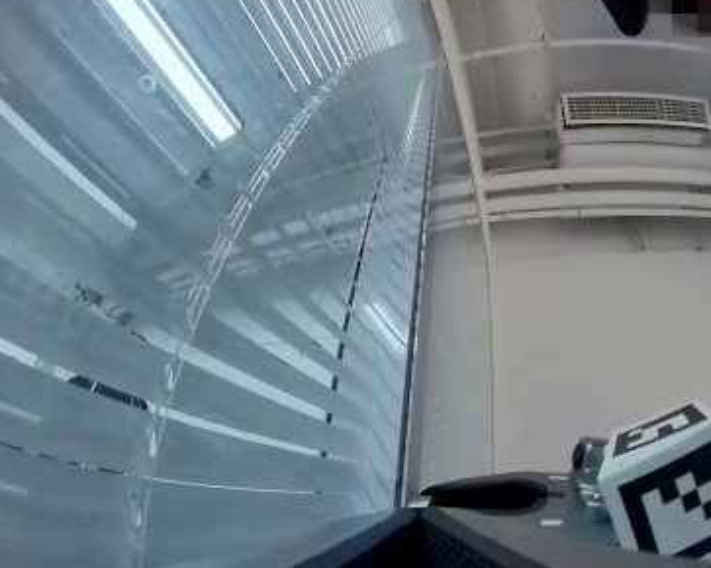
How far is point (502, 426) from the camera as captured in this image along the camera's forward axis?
111.1cm

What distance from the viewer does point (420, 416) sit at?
0.207 m

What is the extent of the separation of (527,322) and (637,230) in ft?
3.681

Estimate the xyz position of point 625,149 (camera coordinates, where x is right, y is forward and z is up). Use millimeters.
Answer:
(1388, 1196, 825)

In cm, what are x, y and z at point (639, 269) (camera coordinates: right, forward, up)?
(165.1, 130.3, 18.6)

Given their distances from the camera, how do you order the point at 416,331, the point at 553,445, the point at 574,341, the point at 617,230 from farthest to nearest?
the point at 617,230, the point at 574,341, the point at 553,445, the point at 416,331

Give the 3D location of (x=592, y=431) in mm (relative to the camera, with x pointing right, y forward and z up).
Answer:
(1044, 932, -615)

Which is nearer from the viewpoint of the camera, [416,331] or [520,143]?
[416,331]

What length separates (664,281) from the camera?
46.76 inches

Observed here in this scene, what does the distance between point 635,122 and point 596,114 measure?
0.223m

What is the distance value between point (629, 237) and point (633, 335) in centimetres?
76.1

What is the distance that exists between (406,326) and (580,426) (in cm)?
132.9

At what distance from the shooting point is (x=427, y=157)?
38.5cm

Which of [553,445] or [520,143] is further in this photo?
[520,143]

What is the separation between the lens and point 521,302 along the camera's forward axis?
4.792 ft

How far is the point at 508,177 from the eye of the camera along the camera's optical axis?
1.449 metres

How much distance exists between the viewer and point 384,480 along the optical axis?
0.570ft

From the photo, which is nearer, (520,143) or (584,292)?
(584,292)

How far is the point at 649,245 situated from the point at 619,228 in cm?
22.9

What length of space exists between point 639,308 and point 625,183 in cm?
72.3

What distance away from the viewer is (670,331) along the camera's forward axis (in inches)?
39.94

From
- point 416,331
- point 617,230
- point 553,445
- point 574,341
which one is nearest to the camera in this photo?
point 416,331

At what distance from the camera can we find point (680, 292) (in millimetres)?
1102
